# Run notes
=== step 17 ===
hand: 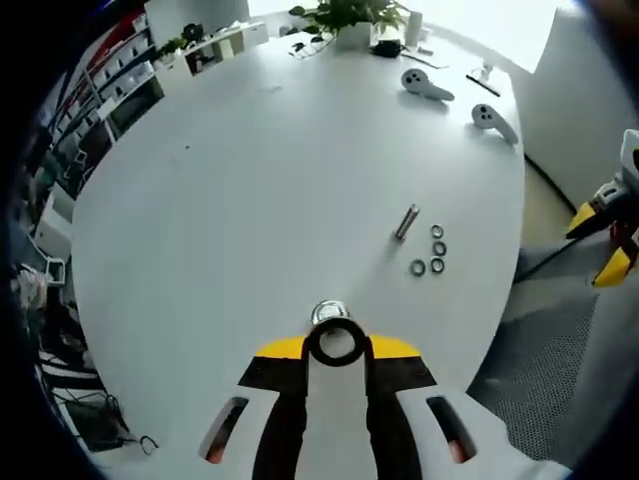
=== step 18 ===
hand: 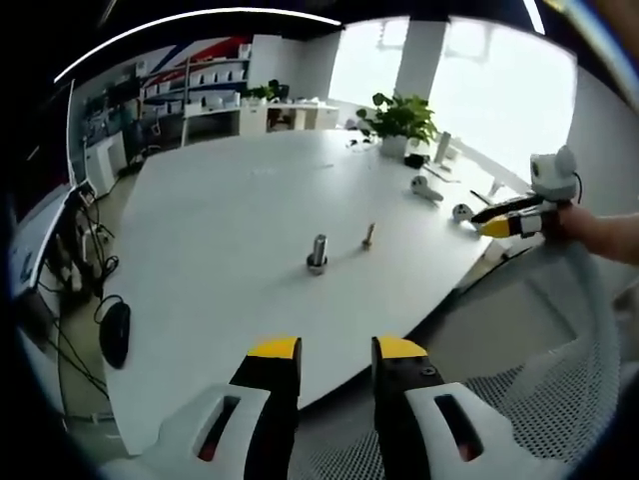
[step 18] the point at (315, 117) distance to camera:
284.8 centimetres
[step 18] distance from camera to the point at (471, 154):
208.5 centimetres
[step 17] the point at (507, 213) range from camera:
24.9 centimetres
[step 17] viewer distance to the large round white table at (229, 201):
25.9 centimetres
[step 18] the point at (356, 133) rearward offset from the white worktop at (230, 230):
94.8 centimetres
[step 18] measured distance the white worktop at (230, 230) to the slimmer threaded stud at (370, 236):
28.2 centimetres
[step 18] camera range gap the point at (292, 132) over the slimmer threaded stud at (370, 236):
71.0 centimetres
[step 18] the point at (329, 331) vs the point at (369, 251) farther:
The point at (369, 251)
